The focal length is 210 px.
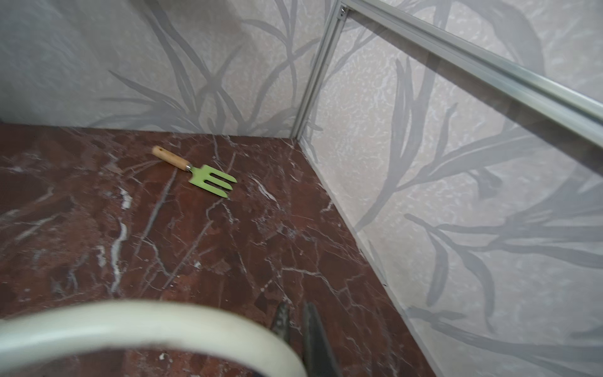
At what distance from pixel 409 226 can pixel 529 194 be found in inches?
7.37

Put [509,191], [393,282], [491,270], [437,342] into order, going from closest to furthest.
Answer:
[509,191] → [491,270] → [437,342] → [393,282]

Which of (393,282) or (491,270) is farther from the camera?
(393,282)

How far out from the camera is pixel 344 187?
60.4 centimetres

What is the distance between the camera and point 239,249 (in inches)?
16.29

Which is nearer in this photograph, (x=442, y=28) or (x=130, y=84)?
(x=442, y=28)

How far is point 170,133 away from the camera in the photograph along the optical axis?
56.1 cm

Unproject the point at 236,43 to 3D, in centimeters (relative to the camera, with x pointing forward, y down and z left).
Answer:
(52.8, -33.9, 14.4)

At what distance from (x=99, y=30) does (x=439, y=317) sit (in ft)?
2.795

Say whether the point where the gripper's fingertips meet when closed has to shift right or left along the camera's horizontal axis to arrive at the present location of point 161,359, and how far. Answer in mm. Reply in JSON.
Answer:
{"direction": "left", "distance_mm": 176}

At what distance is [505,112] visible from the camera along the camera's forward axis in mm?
309

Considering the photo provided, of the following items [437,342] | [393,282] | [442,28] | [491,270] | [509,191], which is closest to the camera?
[509,191]

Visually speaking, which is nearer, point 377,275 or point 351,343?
point 351,343

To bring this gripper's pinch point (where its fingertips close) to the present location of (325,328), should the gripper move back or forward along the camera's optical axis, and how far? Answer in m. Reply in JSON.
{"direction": "forward", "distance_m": 0.275}

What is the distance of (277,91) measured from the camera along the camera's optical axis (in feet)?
2.150

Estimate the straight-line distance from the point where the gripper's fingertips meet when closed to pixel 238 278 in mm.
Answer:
315

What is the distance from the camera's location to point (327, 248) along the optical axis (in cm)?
48.5

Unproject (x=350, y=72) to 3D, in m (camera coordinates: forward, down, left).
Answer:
(0.552, -0.285, -0.146)

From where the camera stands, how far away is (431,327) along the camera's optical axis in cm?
41.9

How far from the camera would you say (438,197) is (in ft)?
1.302

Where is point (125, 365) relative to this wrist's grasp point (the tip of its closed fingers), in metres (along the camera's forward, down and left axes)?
(0.170, 0.155, 0.212)

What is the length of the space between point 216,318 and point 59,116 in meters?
0.711

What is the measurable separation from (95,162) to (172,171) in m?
0.141

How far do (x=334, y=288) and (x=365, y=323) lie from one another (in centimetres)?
7.8

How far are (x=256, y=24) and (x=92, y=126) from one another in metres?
0.472

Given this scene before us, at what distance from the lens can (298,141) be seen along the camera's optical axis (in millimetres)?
773

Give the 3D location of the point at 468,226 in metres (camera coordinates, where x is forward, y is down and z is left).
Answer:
(0.359, 0.058, -0.295)
